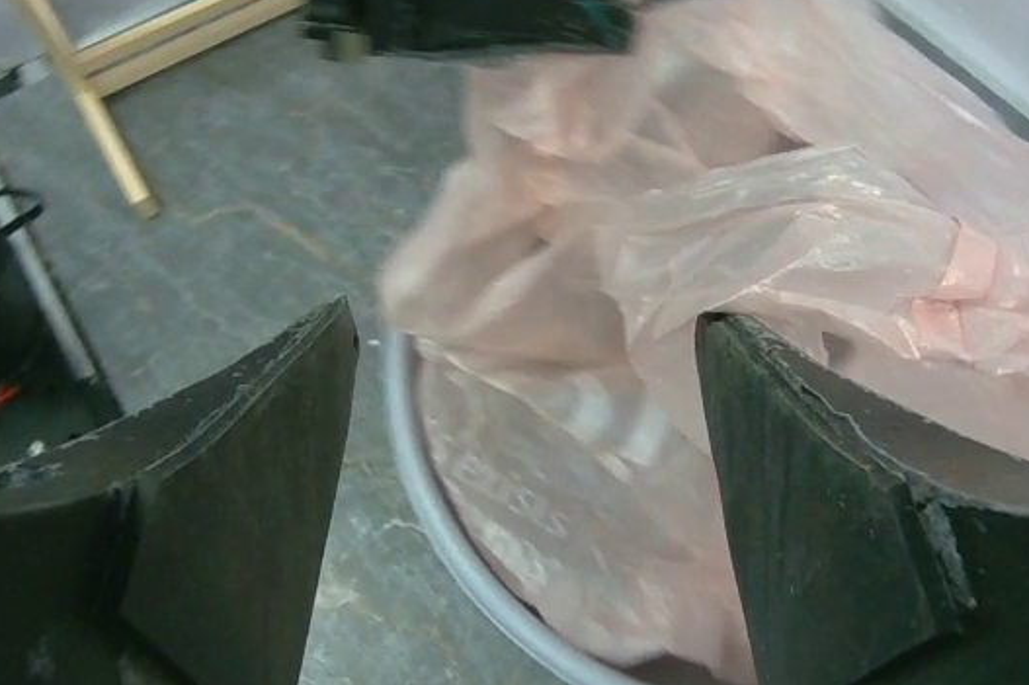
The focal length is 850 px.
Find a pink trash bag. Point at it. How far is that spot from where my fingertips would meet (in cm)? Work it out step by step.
Where the fingertips would meet: pixel (523, 320), depth ≈ 15.0 cm
Pink trash bag: pixel (906, 280), depth ≈ 22.0 cm
Forward = object depth - fingertip depth = 22.0 - 15.0 = 7.0 cm
Right of the fingertips ≈ 9.9 cm
Down from the fingertips ≈ -0.2 cm
Straight-line distance = sqrt(forward^2 + right^2 + down^2) = sqrt(7.0^2 + 9.9^2 + (-0.2)^2) = 12.1 cm
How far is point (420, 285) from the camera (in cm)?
26.4
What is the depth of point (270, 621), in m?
0.101
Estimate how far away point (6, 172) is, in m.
0.654
